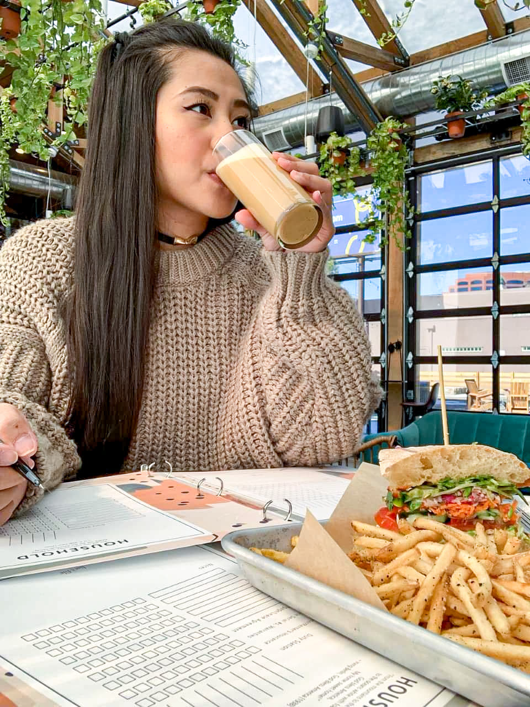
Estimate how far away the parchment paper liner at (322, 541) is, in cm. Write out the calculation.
Opposite edges: (364, 463), (364, 603)
Physical size ≈ 11.3 cm
Size in the image = 603 - 463 = 140 px
Focal length ≈ 560 px
Distance = focal length · physical size / size in the image = 560 · 11.3 / 140 = 45.2 cm
